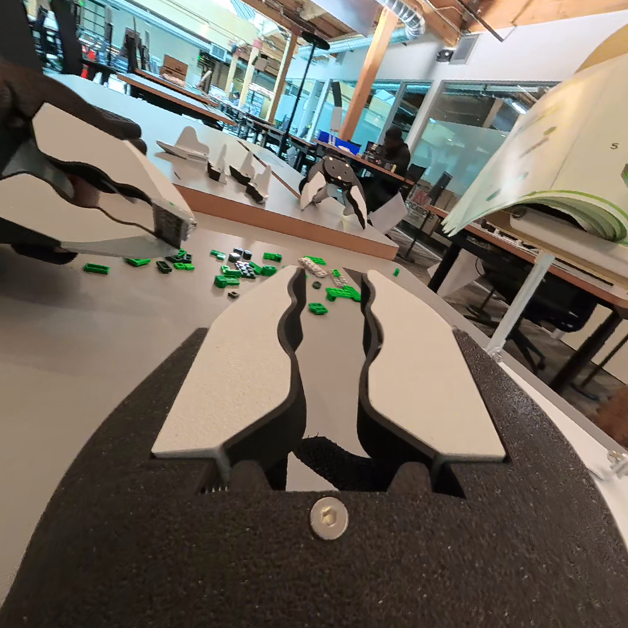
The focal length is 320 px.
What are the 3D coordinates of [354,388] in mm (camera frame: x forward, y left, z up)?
(255, -33, -58)

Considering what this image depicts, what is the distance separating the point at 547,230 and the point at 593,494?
0.27 meters

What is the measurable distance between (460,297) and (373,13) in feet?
13.90

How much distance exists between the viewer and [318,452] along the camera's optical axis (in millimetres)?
194

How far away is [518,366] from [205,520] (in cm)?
46.2

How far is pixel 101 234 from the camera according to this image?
0.18 m

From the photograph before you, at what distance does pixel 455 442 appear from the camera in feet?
0.21

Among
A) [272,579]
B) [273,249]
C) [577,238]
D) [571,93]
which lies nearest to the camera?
[272,579]

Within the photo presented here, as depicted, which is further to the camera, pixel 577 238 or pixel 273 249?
pixel 273 249

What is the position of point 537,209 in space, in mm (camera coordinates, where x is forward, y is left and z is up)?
(276, -204, 96)

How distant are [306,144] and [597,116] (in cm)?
428.2

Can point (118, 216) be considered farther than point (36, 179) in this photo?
Yes

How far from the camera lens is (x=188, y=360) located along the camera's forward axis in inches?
3.34

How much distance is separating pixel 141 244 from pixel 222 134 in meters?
1.35

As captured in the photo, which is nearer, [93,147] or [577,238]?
[93,147]

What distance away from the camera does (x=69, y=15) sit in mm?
2219

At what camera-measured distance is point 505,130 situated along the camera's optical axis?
414.1 centimetres

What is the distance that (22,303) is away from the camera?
212 millimetres

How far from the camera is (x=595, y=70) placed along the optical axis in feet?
0.88

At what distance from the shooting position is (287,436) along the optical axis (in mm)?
74

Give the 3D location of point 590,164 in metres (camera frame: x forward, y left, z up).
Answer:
(0.198, -0.185, 0.100)

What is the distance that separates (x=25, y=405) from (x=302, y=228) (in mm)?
445

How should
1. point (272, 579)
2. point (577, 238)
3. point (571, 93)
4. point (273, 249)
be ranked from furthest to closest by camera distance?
point (273, 249) > point (571, 93) > point (577, 238) > point (272, 579)
